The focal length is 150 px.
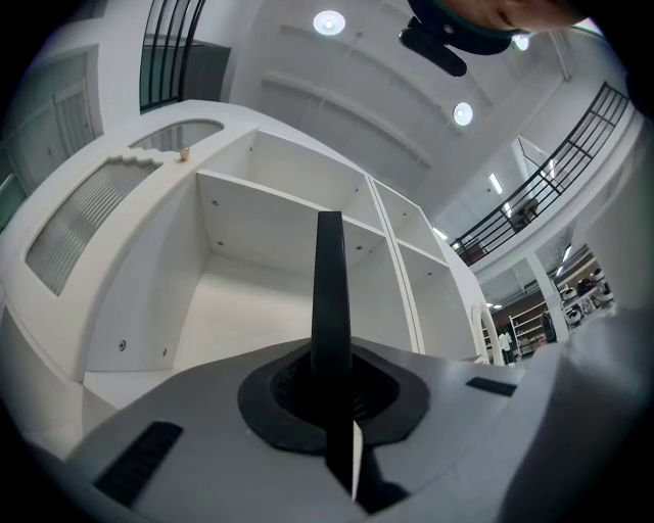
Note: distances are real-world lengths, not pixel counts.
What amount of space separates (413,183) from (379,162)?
46.56 inches

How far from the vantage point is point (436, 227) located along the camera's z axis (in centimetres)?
410.8

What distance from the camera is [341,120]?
2.694 m

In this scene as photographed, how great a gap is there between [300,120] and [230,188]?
12.819ft

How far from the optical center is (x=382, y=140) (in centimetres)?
300.4

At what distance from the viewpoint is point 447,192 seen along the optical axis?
3521mm

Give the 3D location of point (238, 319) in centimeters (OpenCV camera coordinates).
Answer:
(-21.2, 13.9, 32.4)

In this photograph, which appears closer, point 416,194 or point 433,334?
point 433,334

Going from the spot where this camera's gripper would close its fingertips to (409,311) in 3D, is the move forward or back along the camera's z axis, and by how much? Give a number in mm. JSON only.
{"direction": "forward", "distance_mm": 127}

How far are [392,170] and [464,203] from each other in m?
2.286

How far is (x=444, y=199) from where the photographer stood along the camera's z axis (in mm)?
3727

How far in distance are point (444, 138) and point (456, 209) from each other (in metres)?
2.052

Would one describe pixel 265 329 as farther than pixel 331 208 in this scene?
No

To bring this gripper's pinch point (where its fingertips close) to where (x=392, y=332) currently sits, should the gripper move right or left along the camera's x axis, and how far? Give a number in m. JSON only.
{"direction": "right", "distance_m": 0.105}

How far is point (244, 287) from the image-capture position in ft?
1.209

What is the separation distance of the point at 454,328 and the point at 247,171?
829mm

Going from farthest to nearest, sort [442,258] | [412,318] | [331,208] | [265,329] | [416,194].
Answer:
[416,194]
[331,208]
[442,258]
[265,329]
[412,318]

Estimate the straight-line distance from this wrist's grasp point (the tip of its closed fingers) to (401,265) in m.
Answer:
0.237

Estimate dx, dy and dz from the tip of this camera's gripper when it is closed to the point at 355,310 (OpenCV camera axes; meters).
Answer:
(0.059, 0.068, 0.257)

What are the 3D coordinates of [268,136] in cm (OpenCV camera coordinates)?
(-18.9, -39.5, 39.1)

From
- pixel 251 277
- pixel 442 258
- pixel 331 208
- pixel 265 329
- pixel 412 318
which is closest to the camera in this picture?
pixel 412 318

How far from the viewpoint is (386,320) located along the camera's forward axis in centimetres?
26.5

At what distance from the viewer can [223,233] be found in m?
0.312

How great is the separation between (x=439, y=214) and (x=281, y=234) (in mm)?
5201

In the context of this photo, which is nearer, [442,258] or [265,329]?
[265,329]

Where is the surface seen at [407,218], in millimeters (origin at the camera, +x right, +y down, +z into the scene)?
(357, -193, 636)

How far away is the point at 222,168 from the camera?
27.6 centimetres
